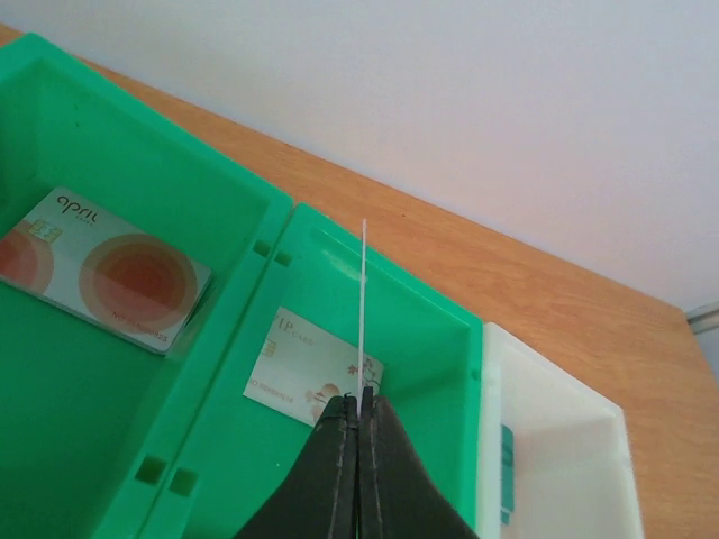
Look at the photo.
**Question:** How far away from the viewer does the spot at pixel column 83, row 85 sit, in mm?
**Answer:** 173 mm.

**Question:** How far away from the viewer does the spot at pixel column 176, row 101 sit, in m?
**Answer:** 0.296 m.

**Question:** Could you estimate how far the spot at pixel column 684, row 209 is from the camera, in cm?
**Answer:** 43.3 cm.

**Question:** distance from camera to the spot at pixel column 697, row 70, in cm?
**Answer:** 29.3 cm.

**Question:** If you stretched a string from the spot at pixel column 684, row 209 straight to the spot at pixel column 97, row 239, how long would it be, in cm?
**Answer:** 50.6 cm.

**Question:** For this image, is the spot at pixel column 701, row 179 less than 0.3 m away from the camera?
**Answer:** No.

